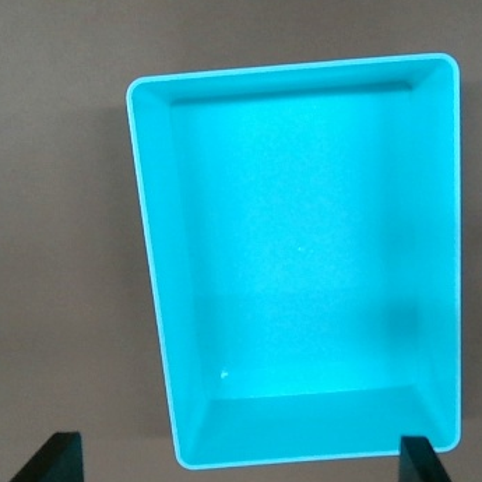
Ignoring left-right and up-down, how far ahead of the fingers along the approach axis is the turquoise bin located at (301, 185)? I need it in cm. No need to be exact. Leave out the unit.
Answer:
29
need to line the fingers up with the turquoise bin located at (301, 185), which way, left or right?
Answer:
right
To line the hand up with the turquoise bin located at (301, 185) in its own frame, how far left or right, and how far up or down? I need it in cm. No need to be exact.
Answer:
right: 3, up: 8
